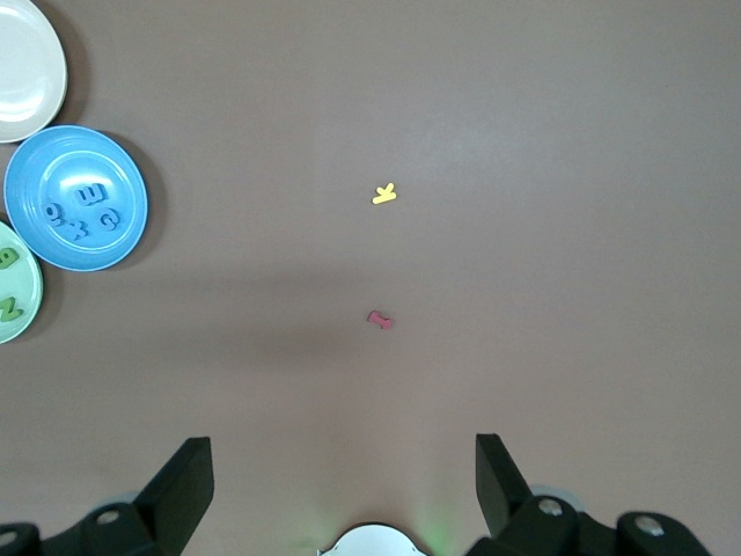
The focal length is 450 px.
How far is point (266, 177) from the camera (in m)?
0.63
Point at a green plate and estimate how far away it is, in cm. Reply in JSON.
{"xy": [21, 283], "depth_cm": 64.7}
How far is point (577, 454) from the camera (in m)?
0.70
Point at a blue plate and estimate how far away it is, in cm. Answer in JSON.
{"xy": [75, 194], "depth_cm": 63.1}
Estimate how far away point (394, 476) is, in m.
0.71
